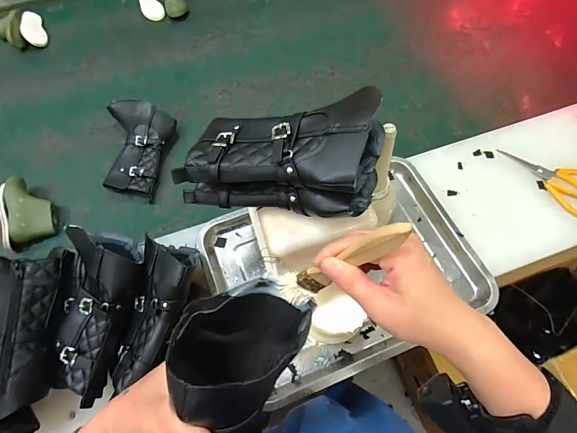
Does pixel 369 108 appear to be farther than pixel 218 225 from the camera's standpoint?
No

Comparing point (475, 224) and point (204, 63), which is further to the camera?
point (204, 63)

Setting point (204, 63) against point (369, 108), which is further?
point (204, 63)

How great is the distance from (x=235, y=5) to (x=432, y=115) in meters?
0.63

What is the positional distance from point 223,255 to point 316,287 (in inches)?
11.36

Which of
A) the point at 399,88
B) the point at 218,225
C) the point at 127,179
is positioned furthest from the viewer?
the point at 399,88

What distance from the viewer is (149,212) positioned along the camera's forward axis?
25.43 inches

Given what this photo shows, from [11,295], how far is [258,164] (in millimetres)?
357

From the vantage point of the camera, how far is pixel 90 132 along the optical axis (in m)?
0.74

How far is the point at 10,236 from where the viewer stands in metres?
0.59

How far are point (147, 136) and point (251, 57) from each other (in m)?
0.35

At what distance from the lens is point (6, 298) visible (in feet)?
1.37

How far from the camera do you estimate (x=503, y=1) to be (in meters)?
0.91

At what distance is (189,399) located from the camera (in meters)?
0.22

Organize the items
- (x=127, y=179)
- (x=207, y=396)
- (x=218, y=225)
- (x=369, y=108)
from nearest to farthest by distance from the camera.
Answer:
1. (x=207, y=396)
2. (x=369, y=108)
3. (x=218, y=225)
4. (x=127, y=179)

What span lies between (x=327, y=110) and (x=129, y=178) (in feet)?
1.51

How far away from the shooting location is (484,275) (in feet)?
1.64

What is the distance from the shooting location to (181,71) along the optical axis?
0.80 metres

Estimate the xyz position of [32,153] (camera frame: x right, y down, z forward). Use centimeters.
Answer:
(-52.9, -13.0, 70.3)

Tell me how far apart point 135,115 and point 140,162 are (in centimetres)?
11.2

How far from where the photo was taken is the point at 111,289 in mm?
434

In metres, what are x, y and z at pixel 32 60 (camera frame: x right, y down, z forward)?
(-0.651, -0.396, 0.865)

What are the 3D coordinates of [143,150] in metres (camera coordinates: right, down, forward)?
(-0.284, -0.129, 0.668)
